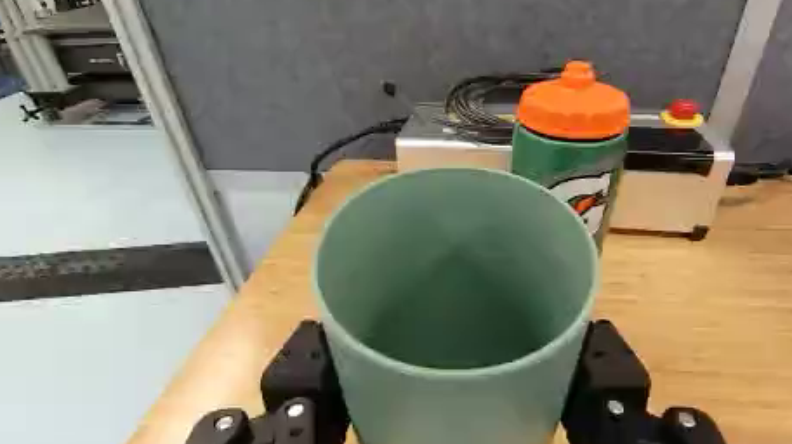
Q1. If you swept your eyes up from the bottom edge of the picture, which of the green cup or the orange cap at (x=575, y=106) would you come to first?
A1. the green cup

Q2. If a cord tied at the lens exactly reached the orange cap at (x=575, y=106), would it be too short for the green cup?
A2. no

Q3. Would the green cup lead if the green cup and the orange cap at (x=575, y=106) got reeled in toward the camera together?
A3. yes

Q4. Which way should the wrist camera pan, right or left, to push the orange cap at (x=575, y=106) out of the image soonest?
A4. left

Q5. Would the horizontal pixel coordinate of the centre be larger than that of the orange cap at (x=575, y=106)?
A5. no

